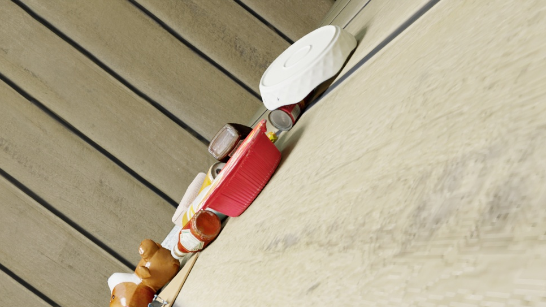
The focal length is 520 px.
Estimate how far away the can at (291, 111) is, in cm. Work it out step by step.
Opposite edges: (267, 119), (314, 96)
True size ≈ 10.3 cm
Size in pixels = √((314 - 267)² + (119 - 96)²) = 52 px
Depth = focal length · true size / size in pixels = 520 · 10.3 / 52 = 103.0 cm
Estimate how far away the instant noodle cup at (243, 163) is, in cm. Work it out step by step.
Opposite edges: (266, 122), (201, 208)
True size ≈ 18.1 cm
Size in pixels = √((266 - 201)² + (208 - 122)²) = 108 px
Depth = focal length · true size / size in pixels = 520 · 18.1 / 108 = 87.1 cm
